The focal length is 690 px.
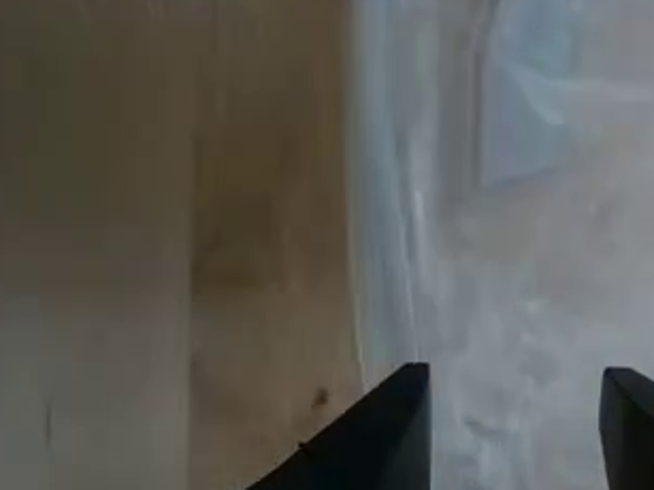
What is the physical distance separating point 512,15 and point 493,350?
0.252 ft

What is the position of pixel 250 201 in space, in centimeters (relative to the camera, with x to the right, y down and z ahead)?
(-1.1, -0.7, 11.1)

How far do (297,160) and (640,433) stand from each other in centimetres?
6.5

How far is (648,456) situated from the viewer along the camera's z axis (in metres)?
0.079

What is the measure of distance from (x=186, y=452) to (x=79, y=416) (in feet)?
0.066

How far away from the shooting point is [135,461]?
122mm

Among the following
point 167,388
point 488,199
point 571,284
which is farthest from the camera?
point 571,284

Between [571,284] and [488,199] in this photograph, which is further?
[571,284]

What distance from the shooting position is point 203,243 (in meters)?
0.111

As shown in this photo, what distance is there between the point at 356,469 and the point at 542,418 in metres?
0.125

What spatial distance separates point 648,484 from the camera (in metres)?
0.079

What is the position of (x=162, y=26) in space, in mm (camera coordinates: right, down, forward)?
(-21, -28, 96)

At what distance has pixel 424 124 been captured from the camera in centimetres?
12.9

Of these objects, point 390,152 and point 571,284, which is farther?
point 571,284

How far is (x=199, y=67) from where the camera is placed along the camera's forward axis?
100mm

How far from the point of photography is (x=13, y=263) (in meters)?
0.101

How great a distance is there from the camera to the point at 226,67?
10.1cm

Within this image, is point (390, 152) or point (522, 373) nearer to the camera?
point (390, 152)

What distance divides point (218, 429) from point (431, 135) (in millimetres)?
66

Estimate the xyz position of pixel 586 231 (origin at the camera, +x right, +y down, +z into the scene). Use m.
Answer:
(0.062, -0.003, 0.159)

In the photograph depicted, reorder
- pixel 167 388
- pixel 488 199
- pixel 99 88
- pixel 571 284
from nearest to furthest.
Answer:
pixel 99 88 < pixel 167 388 < pixel 488 199 < pixel 571 284

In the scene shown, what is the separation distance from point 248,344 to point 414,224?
0.040 m

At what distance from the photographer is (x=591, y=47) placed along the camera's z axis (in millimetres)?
137
